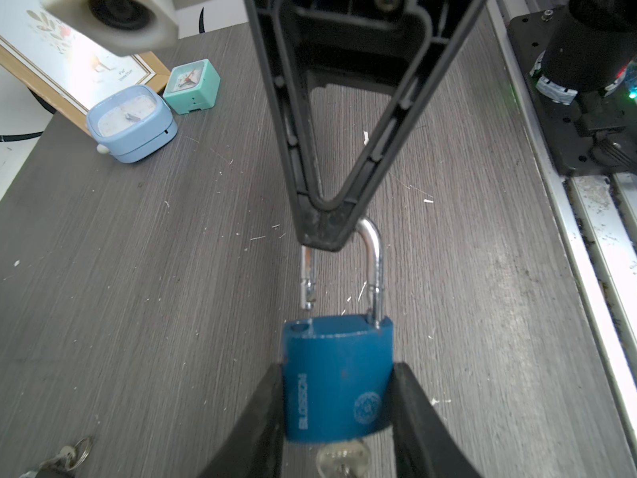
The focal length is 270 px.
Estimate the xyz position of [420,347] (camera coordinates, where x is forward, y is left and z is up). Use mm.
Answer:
(201, -79, -77)

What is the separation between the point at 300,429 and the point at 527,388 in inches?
6.86

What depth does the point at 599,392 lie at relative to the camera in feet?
0.534

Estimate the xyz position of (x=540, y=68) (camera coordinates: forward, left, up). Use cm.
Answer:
(23.5, -21.3, 15.3)

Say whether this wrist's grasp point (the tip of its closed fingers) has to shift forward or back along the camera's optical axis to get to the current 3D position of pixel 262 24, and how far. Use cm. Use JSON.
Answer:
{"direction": "back", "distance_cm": 2.0}

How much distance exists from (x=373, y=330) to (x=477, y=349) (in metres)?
0.151

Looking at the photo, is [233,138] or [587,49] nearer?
[587,49]

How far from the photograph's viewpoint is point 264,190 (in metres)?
0.301

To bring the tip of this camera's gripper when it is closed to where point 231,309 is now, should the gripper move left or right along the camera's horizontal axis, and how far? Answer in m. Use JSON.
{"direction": "left", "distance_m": 0.085}

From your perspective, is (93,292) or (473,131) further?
(93,292)

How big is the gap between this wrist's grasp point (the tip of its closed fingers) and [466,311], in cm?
15.2

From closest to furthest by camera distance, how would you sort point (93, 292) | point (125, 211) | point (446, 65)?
point (446, 65), point (93, 292), point (125, 211)

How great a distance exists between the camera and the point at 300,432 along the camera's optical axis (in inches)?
3.48

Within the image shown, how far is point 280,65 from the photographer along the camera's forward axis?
0.079m

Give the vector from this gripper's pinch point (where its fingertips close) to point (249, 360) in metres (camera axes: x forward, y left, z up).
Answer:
(0.139, 0.064, -0.049)

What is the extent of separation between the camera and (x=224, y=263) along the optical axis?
27.9 centimetres

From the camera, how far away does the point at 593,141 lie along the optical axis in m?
0.207

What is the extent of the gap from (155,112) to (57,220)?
192mm

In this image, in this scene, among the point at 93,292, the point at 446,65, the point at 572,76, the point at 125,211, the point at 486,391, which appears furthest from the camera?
the point at 125,211

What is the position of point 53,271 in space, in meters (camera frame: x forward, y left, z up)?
(0.344, 0.315, -0.035)

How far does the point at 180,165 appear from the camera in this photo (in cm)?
35.5

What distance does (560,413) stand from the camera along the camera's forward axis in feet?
0.542

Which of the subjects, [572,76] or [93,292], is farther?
[93,292]

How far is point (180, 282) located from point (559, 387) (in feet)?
1.066

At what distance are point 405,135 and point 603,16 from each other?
0.758 feet

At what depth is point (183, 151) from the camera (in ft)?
1.194
